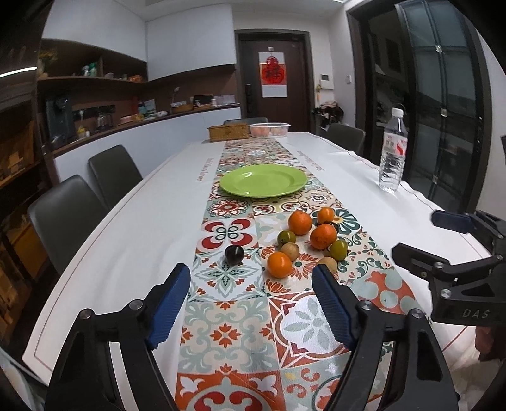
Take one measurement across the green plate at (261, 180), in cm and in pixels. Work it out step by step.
Actual size ≈ 21.2 cm
Edge pixels: (220, 180), (306, 180)
Size in pixels = 306 − 220 = 86 px
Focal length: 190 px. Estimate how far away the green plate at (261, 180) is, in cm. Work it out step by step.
Depth = focal length × actual size ÷ size in pixels = 190 × 21.2 ÷ 86 = 46.8 cm
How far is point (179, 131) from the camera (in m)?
1.920
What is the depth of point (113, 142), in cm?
99.8
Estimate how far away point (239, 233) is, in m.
0.323
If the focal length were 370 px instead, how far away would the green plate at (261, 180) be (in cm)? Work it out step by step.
Depth = focal length × actual size ÷ size in pixels = 370 × 21.2 ÷ 86 = 91.2 cm
